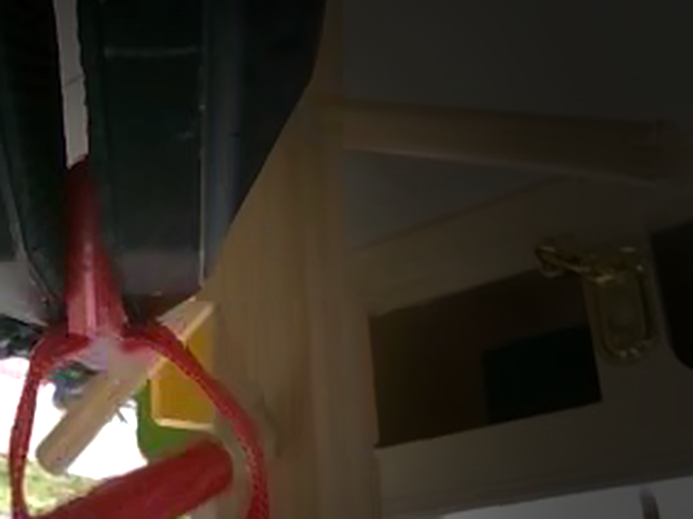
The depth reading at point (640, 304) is 401 mm.
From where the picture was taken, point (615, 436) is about 383 mm away.
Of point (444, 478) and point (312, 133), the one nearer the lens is point (312, 133).
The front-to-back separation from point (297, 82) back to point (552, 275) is 368 mm.
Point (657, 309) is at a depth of 398 mm.
